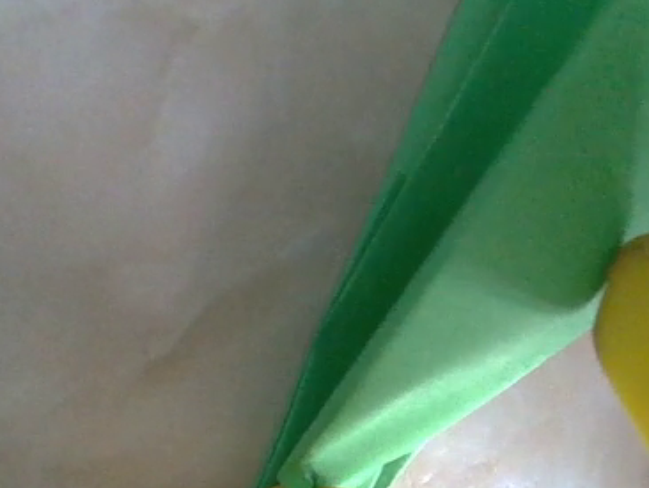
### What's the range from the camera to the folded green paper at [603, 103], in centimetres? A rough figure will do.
8 centimetres or so.

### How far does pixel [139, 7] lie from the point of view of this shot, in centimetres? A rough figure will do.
7 centimetres, roughly.

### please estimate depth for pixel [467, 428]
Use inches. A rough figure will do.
Its depth is about 4 inches.

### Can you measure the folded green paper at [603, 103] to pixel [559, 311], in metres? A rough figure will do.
Approximately 0.03 metres.

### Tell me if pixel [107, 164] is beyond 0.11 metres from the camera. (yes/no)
no

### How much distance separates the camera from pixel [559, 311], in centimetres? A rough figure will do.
Looks like 9 centimetres.

